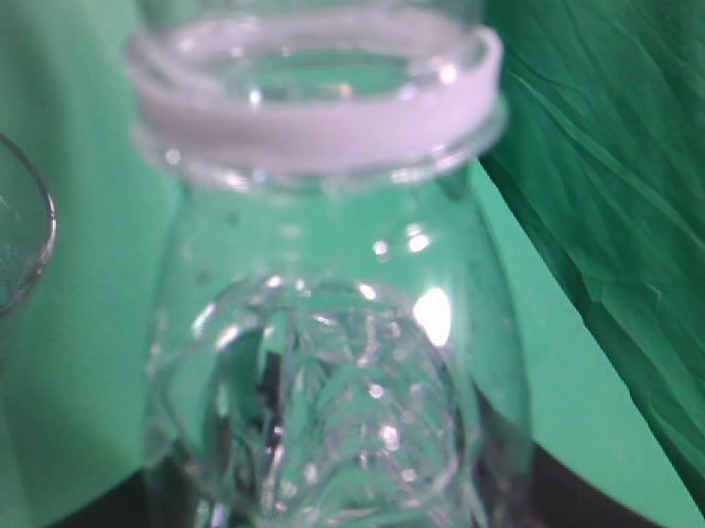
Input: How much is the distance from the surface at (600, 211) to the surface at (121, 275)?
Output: about 0.331 m
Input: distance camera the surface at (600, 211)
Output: about 0.403 m
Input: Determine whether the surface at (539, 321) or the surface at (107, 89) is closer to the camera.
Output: the surface at (107, 89)
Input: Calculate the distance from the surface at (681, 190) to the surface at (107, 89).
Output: about 0.360 m
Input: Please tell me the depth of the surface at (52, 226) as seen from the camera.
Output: about 0.230 m
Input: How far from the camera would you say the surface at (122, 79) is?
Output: about 0.298 m
